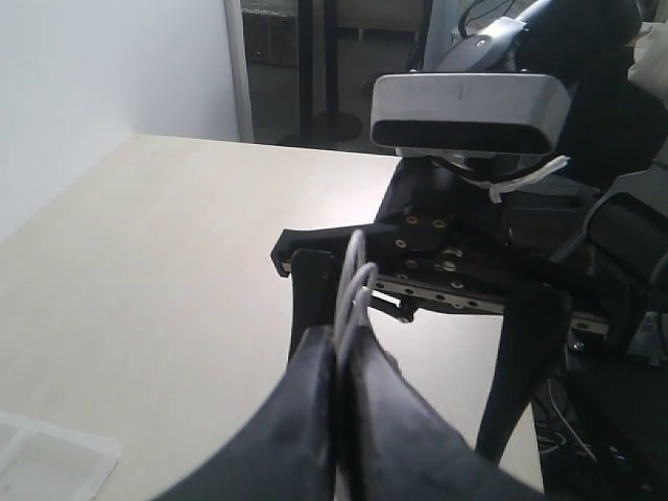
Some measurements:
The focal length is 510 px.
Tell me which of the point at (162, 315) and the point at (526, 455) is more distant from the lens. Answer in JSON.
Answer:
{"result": "point at (162, 315)"}
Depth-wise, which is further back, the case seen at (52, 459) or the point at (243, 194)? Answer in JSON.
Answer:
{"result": "point at (243, 194)"}
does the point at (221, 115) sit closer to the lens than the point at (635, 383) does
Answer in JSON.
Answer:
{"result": false}
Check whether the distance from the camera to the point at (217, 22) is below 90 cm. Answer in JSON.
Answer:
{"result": false}
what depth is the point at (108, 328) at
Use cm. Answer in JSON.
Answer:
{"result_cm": 60.3}
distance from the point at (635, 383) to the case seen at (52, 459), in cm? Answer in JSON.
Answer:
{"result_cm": 55.8}
